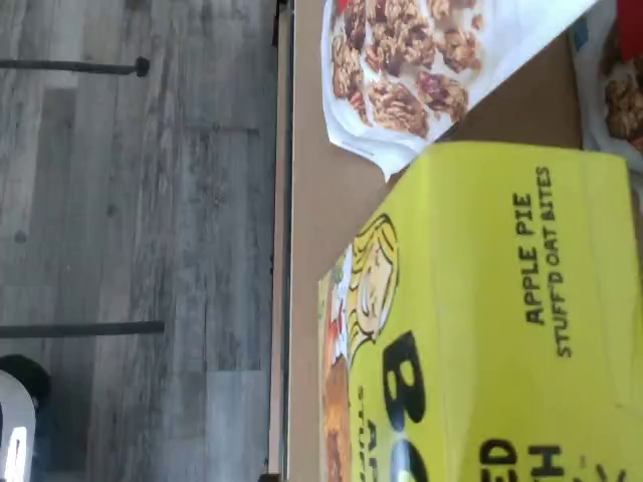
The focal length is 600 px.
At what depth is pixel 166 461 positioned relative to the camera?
0.921 meters

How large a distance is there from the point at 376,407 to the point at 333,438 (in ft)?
0.209

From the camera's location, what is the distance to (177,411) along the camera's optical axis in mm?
943

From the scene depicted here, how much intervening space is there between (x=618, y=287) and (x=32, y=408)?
2.360 ft

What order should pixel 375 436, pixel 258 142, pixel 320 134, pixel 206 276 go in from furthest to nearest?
pixel 258 142
pixel 206 276
pixel 320 134
pixel 375 436

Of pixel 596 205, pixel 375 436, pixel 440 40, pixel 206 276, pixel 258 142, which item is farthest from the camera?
pixel 258 142

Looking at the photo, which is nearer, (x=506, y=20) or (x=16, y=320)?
(x=506, y=20)

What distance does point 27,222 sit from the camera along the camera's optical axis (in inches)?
39.31

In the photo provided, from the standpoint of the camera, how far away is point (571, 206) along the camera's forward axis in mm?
131

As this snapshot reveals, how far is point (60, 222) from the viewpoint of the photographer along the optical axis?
3.293 feet

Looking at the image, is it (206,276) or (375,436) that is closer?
(375,436)

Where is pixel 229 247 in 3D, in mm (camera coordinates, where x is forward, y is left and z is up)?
(1021, 170, 8)

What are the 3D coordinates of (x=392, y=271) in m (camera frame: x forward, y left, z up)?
(0.150, -0.015, -0.005)

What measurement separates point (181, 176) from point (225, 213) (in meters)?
0.101

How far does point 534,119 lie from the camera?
31.2 centimetres

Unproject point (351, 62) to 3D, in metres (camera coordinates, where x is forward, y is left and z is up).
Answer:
(0.254, -0.009, 0.079)

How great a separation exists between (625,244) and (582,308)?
0.019 meters

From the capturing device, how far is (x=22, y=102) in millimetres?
1054

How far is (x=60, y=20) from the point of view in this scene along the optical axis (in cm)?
110.4

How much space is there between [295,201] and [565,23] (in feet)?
0.504

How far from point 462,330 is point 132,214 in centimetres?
97.0

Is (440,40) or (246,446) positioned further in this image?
(246,446)

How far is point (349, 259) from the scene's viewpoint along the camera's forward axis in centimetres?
21.0
